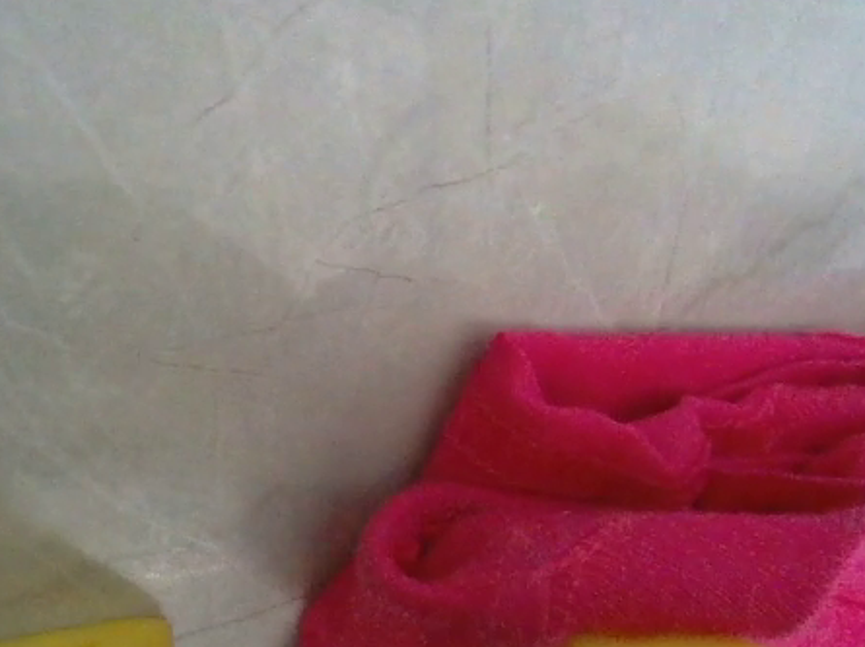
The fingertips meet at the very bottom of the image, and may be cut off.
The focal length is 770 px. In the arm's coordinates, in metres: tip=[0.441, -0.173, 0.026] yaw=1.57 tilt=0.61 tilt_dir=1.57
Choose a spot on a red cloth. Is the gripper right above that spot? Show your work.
Red cloth: at (762, 486)
Spot straight below the gripper: (341, 631)
Error right in the image ≈ 0.059 m
Error up in the image ≈ 0.008 m
Image right, in the arm's axes = (cos(yaw), sin(yaw)) = (cos(1.57), sin(1.57)) = (0.001, 1.000)
Image up, in the arm's axes = (-sin(yaw), cos(yaw)) = (-1.000, 0.001)
Move = error right · image right + error up · image up = 0.059 · (0.001, 1.000) + 0.008 · (-1.000, 0.001) = (-0.008, 0.059) m
Target = tip + move = (0.441, -0.173) + (-0.008, 0.059) = (0.433, -0.114) m
Distance to move = √((-0.008)² + 0.059²) = 0.060 m
Lined up (within 0.02 m)? 0.060 ≥ 0.02, so no
